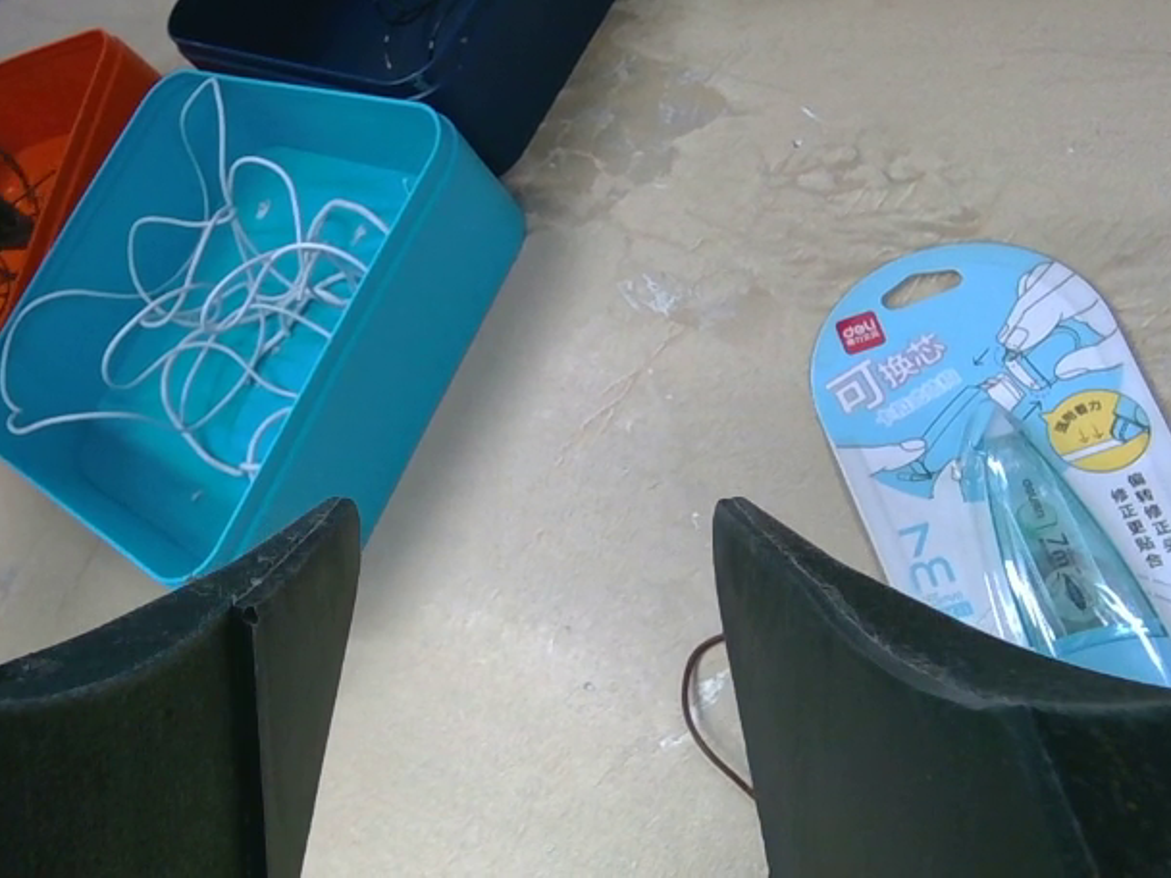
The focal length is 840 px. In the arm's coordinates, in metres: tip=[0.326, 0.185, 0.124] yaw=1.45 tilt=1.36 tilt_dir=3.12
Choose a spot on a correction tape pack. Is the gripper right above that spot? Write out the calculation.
Correction tape pack: pixel (1040, 522)
Going straight down, the gripper lands at: (710, 633)
Offset right in the image ~ 0.087 m
Offset up in the image ~ 0.014 m
Image right, in the arm's axes = (cos(yaw), sin(yaw)) = (cos(1.45), sin(1.45)) = (0.121, 0.993)
Image up, in the arm's axes = (-sin(yaw), cos(yaw)) = (-0.993, 0.121)
Move = offset right * image right + offset up * image up = 0.087 * (0.121, 0.993) + 0.014 * (-0.993, 0.121) = (-0.003, 0.088) m
New position = tip + move = (0.326, 0.185) + (-0.003, 0.088) = (0.323, 0.273) m
Distance to move = sqrt((-0.003)**2 + 0.088**2) = 0.088 m
Lined up (within 0.02 m)? 0.088 >= 0.02, so no
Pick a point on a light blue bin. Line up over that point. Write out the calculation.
Light blue bin: pixel (372, 151)
Going straight down, the gripper lands at: (710, 633)
Offset right in the image ~ -0.120 m
Offset up in the image ~ 0.211 m
Image right, in the arm's axes = (cos(yaw), sin(yaw)) = (cos(1.45), sin(1.45)) = (0.121, 0.993)
Image up, in the arm's axes = (-sin(yaw), cos(yaw)) = (-0.993, 0.121)
Move = offset right * image right + offset up * image up = -0.120 * (0.121, 0.993) + 0.211 * (-0.993, 0.121) = (-0.224, -0.094) m
New position = tip + move = (0.326, 0.185) + (-0.224, -0.094) = (0.102, 0.091) m
Distance to move = sqrt((-0.224)**2 + (-0.094)**2) = 0.243 m
Lined up before moving (within 0.02 m)? 0.243 >= 0.02, so no
